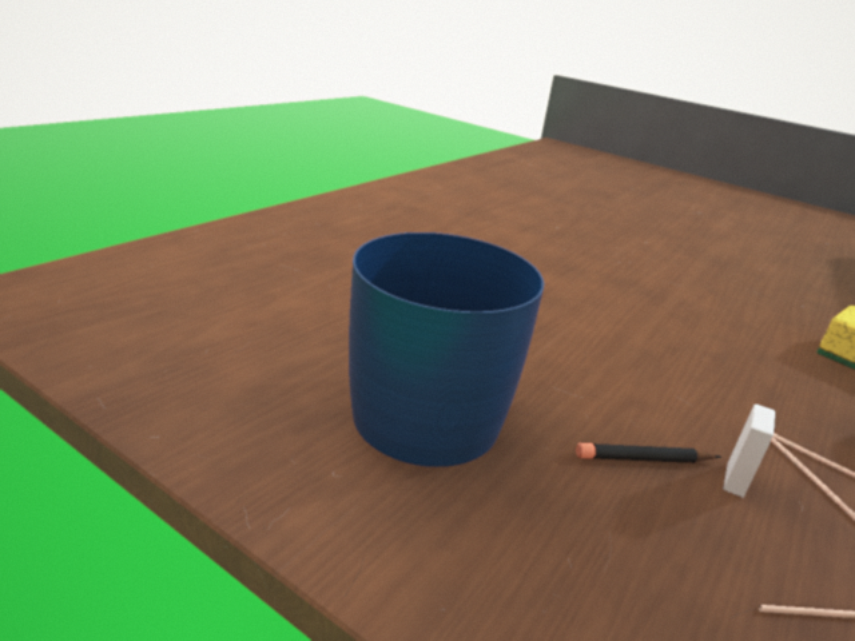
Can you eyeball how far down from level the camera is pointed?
roughly 28 degrees
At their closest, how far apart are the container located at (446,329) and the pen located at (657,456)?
roughly 0.05 meters
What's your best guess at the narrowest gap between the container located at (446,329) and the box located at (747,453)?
roughly 0.15 meters
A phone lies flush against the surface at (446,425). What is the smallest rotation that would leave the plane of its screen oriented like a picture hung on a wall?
roughly 5 degrees
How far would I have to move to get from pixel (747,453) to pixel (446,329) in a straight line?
roughly 0.22 meters
